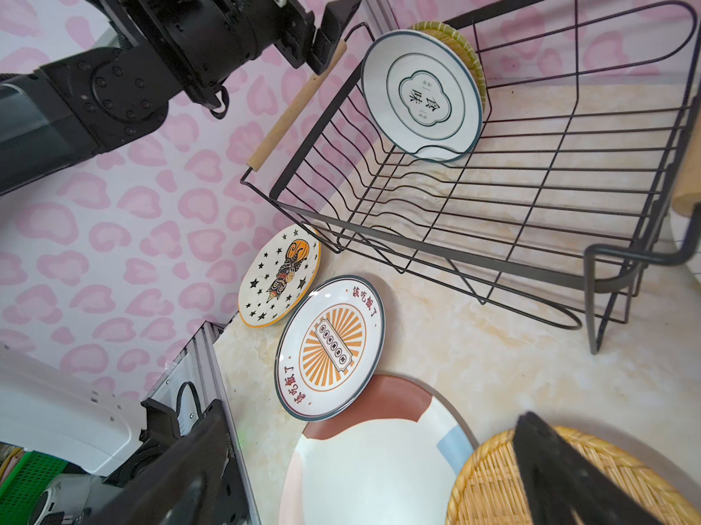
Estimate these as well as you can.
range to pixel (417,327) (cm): 37
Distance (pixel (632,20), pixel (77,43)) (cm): 74
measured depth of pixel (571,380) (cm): 25
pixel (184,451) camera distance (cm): 8
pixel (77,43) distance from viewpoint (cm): 45
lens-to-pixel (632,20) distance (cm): 34
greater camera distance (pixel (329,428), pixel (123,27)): pixel (329,428)
